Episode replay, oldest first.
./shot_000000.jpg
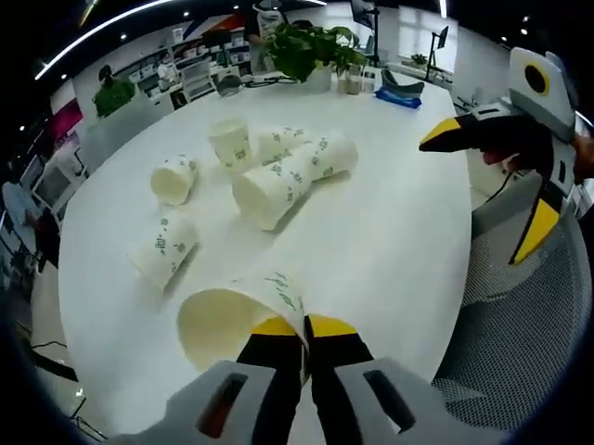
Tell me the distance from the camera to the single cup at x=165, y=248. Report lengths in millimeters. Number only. 175
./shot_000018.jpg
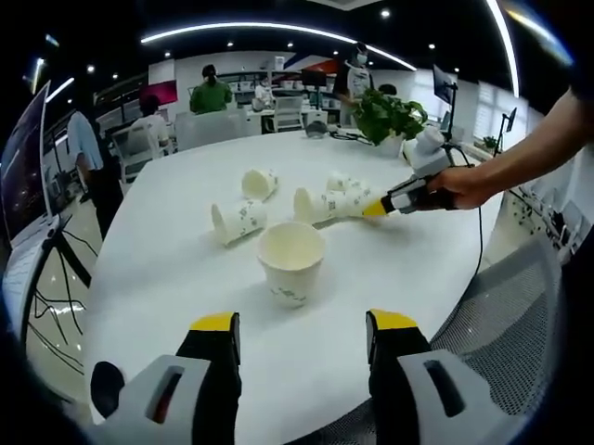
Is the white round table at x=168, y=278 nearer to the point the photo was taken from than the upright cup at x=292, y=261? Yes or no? no
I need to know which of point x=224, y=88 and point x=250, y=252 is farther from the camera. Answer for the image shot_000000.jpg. point x=224, y=88
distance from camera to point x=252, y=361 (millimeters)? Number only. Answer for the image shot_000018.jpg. 177
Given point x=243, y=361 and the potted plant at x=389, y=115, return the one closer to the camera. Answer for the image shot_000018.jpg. point x=243, y=361
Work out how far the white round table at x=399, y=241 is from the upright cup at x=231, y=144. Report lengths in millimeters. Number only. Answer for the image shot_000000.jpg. 273
